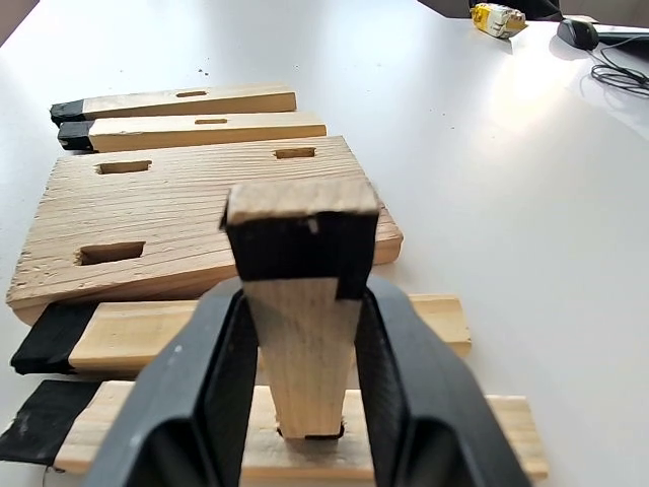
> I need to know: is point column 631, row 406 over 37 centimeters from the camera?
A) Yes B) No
B
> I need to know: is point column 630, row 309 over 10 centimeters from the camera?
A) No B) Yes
B
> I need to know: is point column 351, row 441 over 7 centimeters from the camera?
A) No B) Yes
B
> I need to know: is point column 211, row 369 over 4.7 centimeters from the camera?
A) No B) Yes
B
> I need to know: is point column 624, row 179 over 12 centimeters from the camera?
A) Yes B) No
A
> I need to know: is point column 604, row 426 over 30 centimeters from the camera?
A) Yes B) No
B
